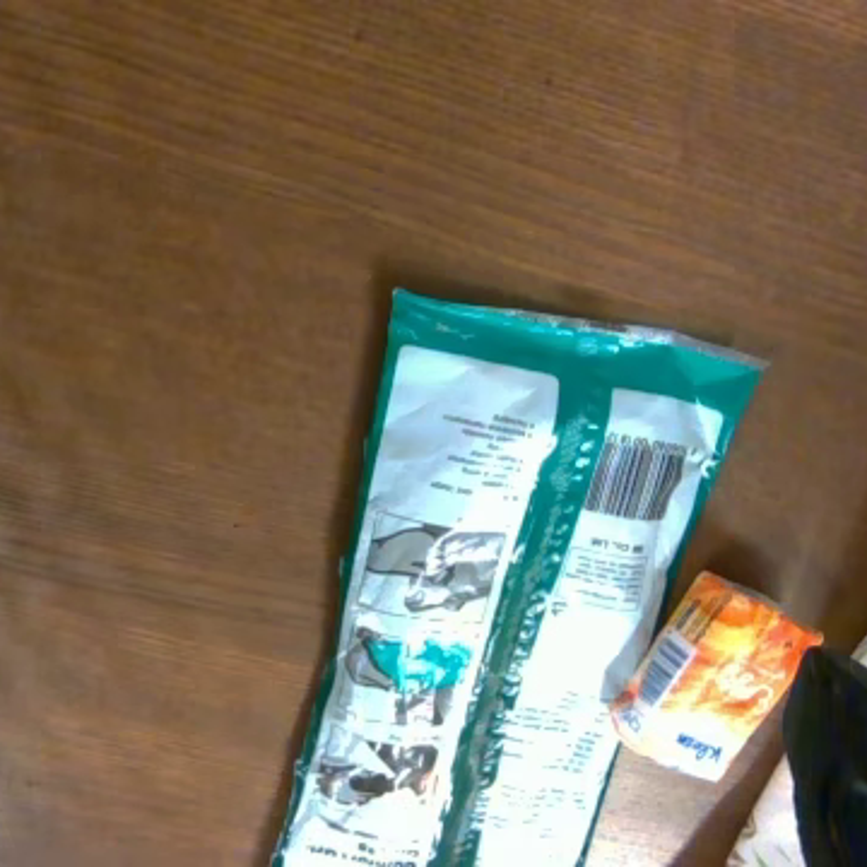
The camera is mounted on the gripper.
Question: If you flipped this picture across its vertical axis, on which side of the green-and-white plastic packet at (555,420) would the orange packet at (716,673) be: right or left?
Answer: left

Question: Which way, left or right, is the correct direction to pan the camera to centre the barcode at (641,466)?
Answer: right

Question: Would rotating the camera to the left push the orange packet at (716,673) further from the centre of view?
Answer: yes

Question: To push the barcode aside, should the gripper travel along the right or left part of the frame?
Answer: right

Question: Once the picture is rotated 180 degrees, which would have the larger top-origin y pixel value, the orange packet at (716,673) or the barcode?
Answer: the barcode

